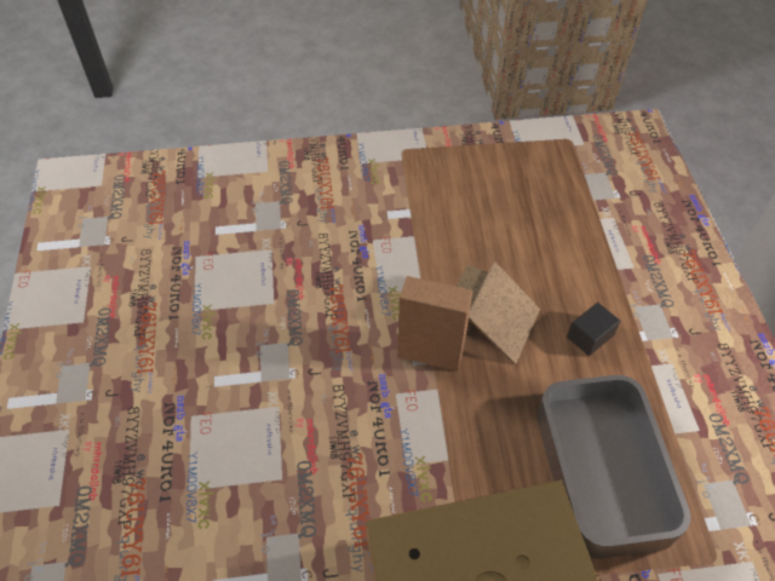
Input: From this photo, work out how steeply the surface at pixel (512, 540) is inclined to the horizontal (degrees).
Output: 0°.
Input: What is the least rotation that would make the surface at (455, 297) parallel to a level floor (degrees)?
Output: 0°.
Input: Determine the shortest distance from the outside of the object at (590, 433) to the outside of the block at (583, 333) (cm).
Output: 4.8 cm.
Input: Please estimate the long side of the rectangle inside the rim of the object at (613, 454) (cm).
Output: 16.7 cm.
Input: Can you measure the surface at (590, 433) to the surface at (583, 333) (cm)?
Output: 11.6 cm.
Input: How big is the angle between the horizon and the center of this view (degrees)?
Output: 54°.
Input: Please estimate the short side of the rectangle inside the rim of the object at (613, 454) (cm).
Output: 10.0 cm.
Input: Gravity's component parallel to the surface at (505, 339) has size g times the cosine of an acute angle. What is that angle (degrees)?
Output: 49°.
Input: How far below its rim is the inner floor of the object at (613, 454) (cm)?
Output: 3.4 cm.
